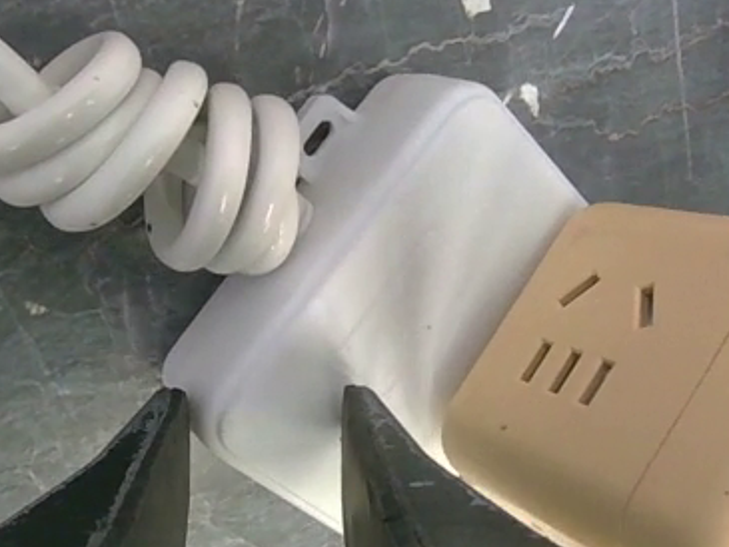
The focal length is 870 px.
Operator: how far between the spot at (x=80, y=90) and the spot at (x=536, y=206)
A) 13.9 cm
B) 8.2 cm
Robot: B)
Operator: In this picture, how far from the camera is the spot at (x=500, y=444)?
A) 14.1 cm
B) 23.6 cm
Robot: A)
Operator: Assess if the spot at (x=276, y=310) is at a larger distance from the camera than the spot at (x=50, y=500).
A) Yes
B) No
Robot: A)
Operator: Distance of the spot at (x=508, y=332) from the lens?
A) 7.2 cm
B) 15.3 cm
Robot: B)
Operator: Can you tell me whether the spot at (x=252, y=12) or the spot at (x=80, y=90) is closer to the camera?
A) the spot at (x=80, y=90)
B) the spot at (x=252, y=12)
Robot: A)
Operator: How far does the spot at (x=536, y=206) lie from the point of view of this shot?
A) 4.6 cm
B) 7.0 cm
C) 15.9 cm
D) 10.5 cm
Robot: C)
